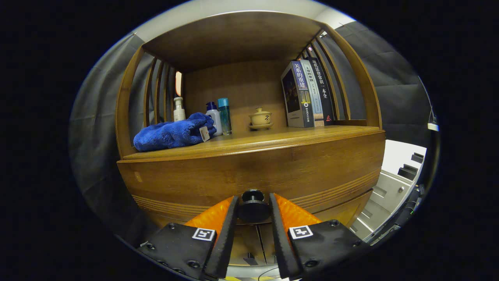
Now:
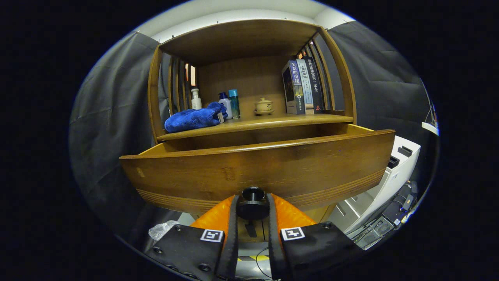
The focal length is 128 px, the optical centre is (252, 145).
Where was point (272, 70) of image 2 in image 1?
[270, 76]
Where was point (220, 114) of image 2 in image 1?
[203, 128]
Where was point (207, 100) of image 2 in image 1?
[192, 111]
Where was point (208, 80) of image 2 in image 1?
[196, 88]
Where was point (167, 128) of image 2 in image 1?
[136, 146]
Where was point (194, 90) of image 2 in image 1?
[177, 99]
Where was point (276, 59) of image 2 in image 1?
[274, 63]
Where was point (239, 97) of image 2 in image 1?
[231, 108]
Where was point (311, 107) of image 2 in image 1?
[320, 118]
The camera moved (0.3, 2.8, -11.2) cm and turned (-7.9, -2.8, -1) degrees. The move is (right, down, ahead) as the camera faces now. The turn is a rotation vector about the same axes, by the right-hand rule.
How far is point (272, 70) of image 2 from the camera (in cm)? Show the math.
Same point in image 1: (270, 76)
Lens distortion: too large to triangulate
Depth by eye ≈ 54.8 cm
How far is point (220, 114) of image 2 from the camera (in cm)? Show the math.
Same point in image 1: (203, 128)
Lens distortion: too large to triangulate
Depth by eye ≈ 40.1 cm
